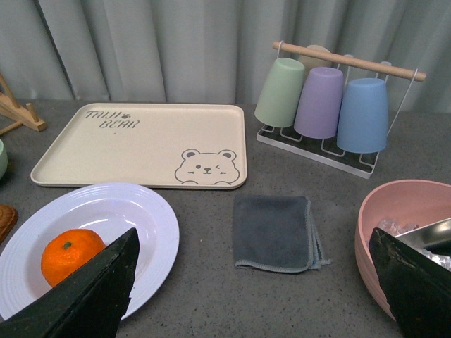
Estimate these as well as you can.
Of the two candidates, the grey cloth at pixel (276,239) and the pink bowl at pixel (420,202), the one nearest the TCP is the grey cloth.
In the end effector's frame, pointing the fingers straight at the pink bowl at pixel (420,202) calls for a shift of 25.1 cm right and 15.0 cm down.
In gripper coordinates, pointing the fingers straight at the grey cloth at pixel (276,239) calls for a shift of 6.3 cm right and 21.0 cm down.
